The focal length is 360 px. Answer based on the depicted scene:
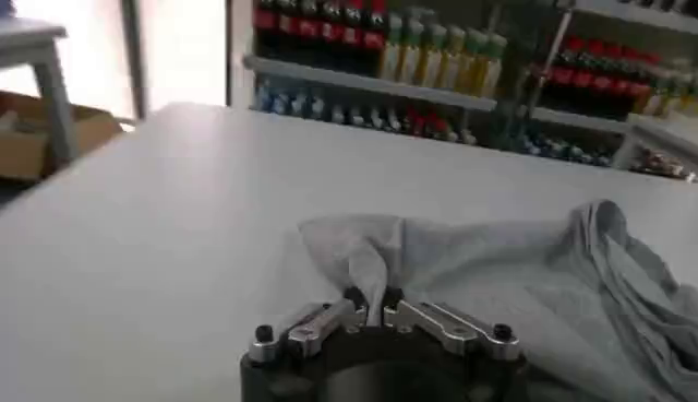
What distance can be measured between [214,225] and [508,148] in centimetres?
121.0

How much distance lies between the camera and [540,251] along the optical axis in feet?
0.870

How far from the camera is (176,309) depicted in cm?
21.2

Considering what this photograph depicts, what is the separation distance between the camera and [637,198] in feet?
1.674

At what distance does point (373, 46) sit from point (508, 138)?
1.854ft

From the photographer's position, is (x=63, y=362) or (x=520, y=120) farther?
(x=520, y=120)

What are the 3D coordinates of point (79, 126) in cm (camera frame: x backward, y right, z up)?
(-159.9, -121.4, 35.7)

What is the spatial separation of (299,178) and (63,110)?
0.869 m

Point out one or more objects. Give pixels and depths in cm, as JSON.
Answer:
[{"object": "grey shirt", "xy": [513, 273], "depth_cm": 26.1}]

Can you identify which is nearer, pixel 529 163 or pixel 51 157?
pixel 529 163

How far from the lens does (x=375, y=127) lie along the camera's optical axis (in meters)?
1.328

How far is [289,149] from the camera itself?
0.445m

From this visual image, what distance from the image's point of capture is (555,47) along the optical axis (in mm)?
1074

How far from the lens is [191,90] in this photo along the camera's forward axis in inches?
72.99

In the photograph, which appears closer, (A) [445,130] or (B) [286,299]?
(B) [286,299]

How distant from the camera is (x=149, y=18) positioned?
1.692m

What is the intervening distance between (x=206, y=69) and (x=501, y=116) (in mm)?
1414

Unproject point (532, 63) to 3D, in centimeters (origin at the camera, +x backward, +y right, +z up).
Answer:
(-113.4, 58.0, 45.0)
